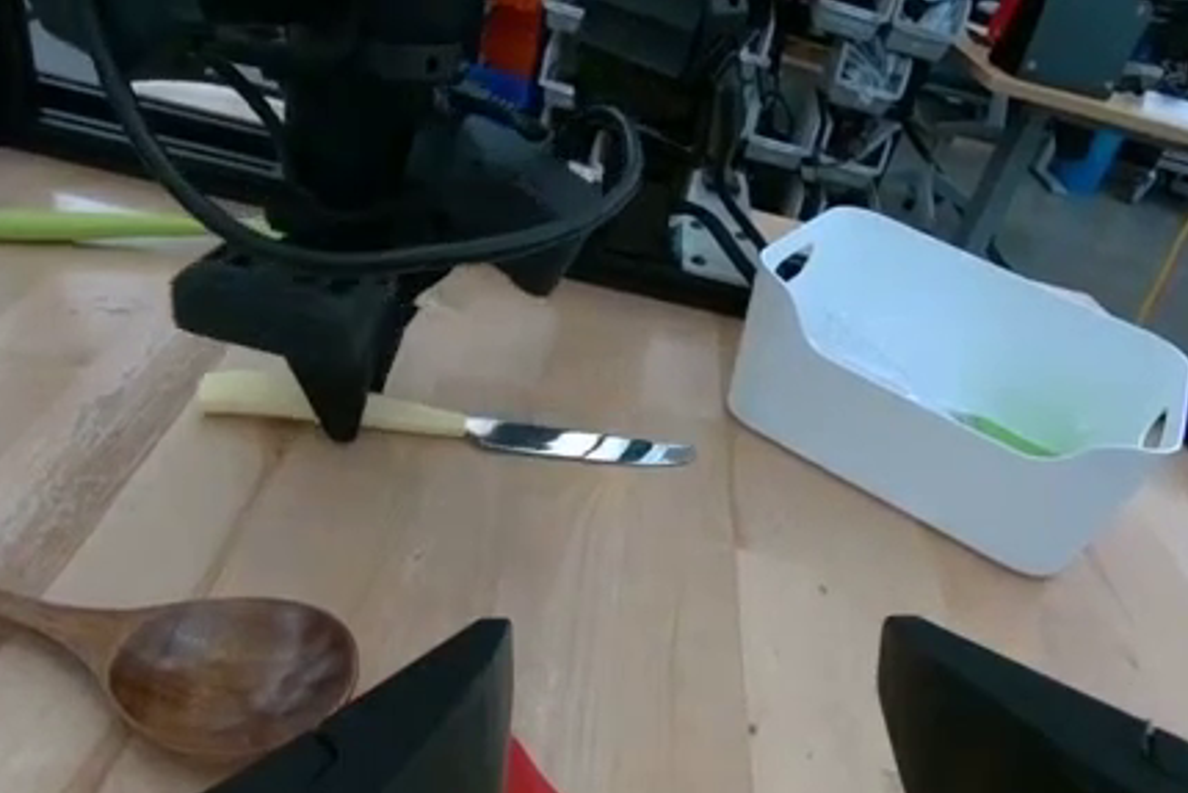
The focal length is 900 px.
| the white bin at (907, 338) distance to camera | 50.8 cm. |
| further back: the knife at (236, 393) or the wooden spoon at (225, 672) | The knife. |
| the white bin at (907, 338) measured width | 17.8 cm. |
